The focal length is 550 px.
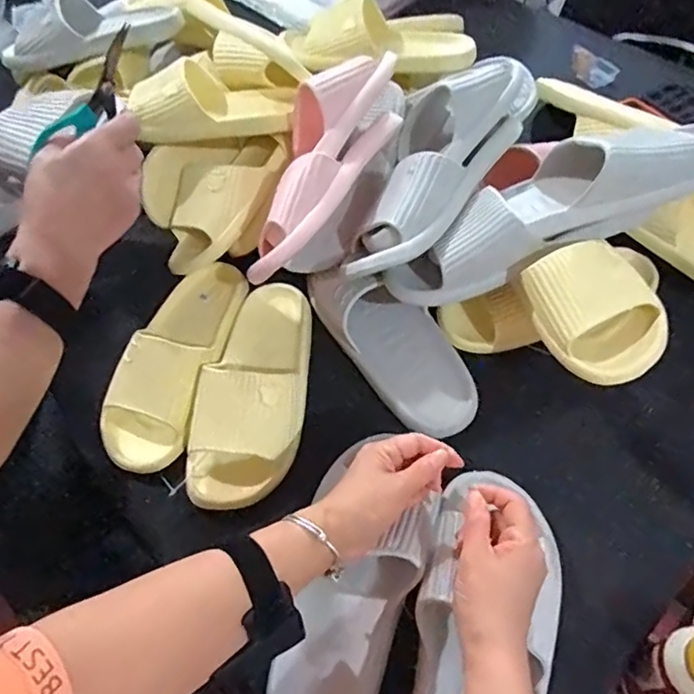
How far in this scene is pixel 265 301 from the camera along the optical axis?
62.3 centimetres

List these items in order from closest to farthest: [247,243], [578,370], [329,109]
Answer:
[578,370] → [329,109] → [247,243]

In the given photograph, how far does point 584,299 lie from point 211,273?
40.6 centimetres

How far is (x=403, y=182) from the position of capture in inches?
21.19

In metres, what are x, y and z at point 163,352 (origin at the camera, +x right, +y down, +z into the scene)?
(-0.184, 0.006, 0.551)

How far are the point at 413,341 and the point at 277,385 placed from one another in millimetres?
158

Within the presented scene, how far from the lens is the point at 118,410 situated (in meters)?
0.556

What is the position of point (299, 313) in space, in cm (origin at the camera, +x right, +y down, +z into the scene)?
(-5.3, -3.7, 61.4)

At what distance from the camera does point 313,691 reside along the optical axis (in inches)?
16.84

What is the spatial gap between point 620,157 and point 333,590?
0.437 metres

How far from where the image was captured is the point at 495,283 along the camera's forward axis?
0.538 meters

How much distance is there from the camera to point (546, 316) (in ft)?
1.627

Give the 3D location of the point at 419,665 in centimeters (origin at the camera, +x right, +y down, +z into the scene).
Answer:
(5.7, 24.9, 43.1)

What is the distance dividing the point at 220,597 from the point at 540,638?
244 millimetres

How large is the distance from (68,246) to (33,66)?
48.7 cm

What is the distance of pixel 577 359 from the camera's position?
48.0 cm

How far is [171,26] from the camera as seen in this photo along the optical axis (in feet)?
2.517

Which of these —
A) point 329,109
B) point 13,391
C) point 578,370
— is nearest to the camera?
point 13,391

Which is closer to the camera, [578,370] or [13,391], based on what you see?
[13,391]

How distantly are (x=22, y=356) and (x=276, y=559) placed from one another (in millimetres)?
216

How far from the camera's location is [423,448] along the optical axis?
1.472 feet

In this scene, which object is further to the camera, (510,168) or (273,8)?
(273,8)

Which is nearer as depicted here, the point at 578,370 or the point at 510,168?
the point at 578,370
